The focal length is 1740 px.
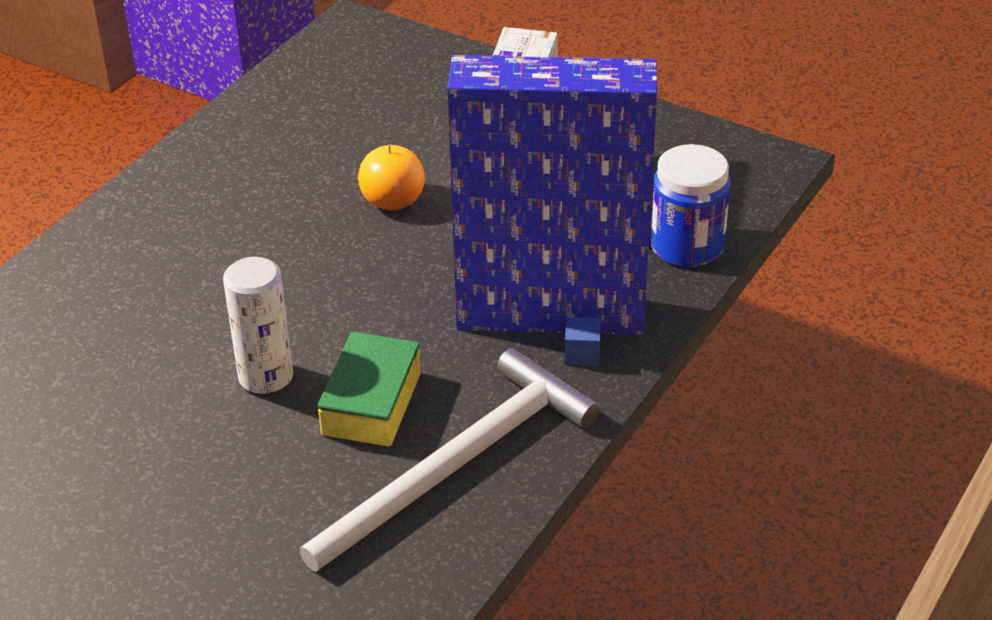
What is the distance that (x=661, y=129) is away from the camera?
2003 millimetres

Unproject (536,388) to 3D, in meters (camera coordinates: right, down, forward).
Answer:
(0.038, 0.074, 1.643)

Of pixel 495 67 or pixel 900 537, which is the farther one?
pixel 900 537

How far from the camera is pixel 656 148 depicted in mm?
1974

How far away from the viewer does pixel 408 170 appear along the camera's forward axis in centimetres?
185.6

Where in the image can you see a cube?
[582, 341]

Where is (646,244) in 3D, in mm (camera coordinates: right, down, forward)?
(143, -62, 1659)

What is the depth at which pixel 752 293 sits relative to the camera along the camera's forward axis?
281.7 cm

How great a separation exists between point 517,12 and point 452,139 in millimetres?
1934

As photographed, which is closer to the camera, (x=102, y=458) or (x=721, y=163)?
(x=102, y=458)

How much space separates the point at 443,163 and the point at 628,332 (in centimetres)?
34.8

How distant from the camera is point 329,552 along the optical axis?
1.50m

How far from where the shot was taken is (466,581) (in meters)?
1.50

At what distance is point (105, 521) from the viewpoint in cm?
155.9

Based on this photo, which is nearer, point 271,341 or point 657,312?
point 271,341

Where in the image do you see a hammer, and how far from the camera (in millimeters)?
(456, 453), 1583 millimeters

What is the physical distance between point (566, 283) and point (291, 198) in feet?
1.24

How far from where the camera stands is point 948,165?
307.0 centimetres

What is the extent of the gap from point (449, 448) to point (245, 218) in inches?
17.34
